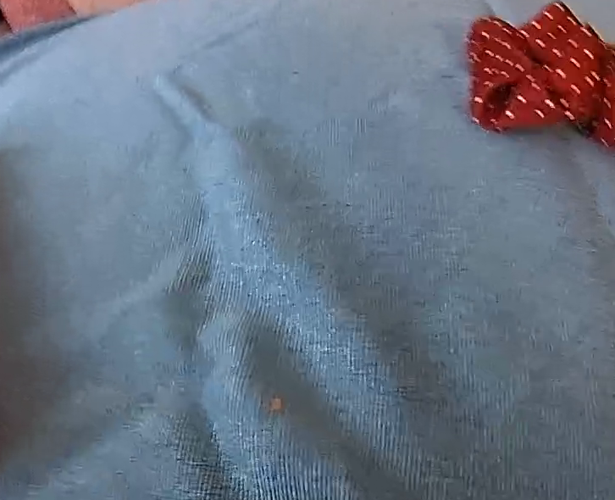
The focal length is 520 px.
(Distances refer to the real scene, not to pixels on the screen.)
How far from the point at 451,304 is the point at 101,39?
13.41 inches

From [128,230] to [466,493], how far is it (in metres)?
0.154

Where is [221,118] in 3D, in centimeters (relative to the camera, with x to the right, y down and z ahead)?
(-3.7, -6.2, 23.2)

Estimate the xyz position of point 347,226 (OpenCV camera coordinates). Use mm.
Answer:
(13, -8, 173)

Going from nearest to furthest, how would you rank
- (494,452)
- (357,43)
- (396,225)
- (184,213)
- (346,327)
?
(494,452) < (346,327) < (396,225) < (184,213) < (357,43)

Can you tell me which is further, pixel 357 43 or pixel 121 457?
pixel 357 43

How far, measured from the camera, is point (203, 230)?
186 mm

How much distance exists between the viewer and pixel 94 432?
0.463ft

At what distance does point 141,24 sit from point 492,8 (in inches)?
9.56

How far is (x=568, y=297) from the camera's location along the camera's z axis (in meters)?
0.141

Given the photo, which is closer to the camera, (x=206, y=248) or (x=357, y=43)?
(x=206, y=248)

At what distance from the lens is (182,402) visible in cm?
14.2

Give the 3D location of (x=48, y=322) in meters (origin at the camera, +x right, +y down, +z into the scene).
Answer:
(-0.096, 0.023, 0.176)

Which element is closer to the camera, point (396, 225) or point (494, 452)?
point (494, 452)

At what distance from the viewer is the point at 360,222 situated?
0.567ft

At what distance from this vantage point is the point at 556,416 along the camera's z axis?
0.391 ft

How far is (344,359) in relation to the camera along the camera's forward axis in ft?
0.461

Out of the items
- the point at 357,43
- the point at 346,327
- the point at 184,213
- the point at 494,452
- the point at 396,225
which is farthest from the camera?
the point at 357,43

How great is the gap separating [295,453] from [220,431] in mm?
23

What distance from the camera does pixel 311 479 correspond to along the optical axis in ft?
0.393

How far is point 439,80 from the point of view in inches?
8.67

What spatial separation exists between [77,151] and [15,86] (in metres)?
0.168

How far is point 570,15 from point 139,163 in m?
0.196
